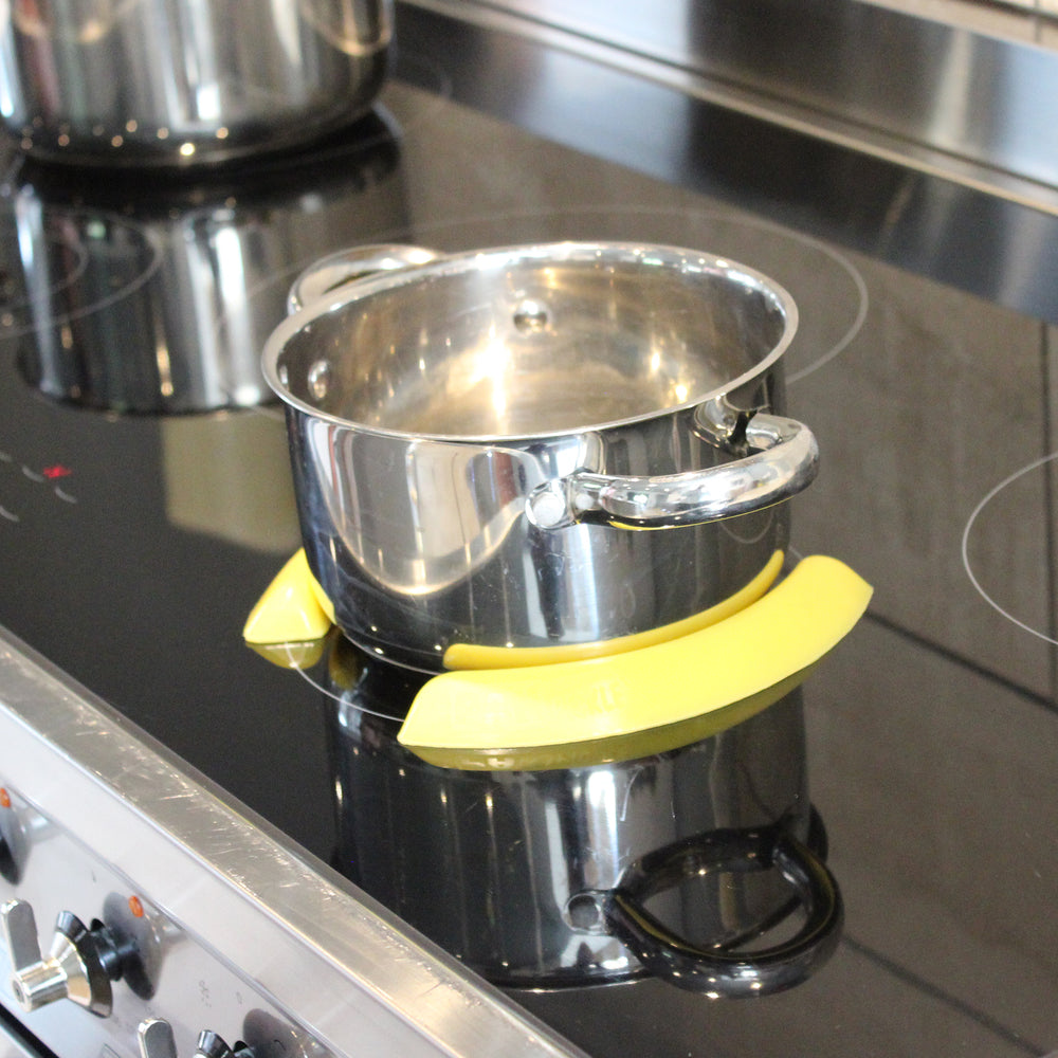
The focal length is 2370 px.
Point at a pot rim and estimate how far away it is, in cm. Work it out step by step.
Pixel: (528, 253)
Opposite edges: (261, 354), (795, 304)
Size in the image = sqrt((795 - 261)^2 + (354 - 304)^2) = 536 px
Physical size ≈ 17.1 cm
Distance = focal length * physical size / size in the image = 2370 * 17.1 / 536 = 75.6 cm
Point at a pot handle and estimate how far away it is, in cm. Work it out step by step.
Pixel: (687, 488)
Opposite edges: (530, 520), (818, 458)
Size in the image = sqrt((818 - 530)^2 + (520 - 458)^2) = 295 px
Physical size ≈ 7.9 cm
Distance = focal length * physical size / size in the image = 2370 * 7.9 / 295 = 63.5 cm
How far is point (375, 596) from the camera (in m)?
0.698
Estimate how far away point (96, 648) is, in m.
0.748
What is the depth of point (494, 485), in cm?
65.6
